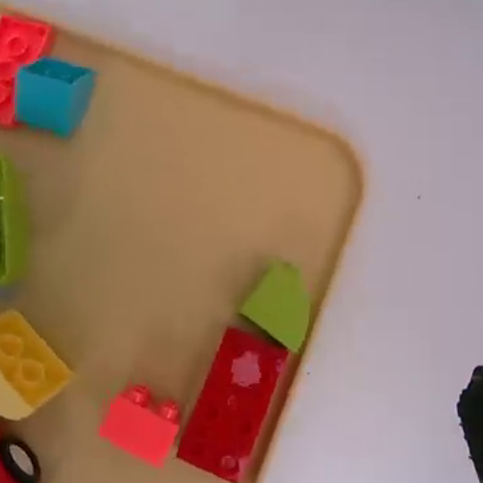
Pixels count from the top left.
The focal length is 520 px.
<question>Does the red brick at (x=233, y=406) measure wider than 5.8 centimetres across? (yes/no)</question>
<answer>No</answer>
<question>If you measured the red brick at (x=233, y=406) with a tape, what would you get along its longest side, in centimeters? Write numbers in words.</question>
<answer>Seven centimetres</answer>
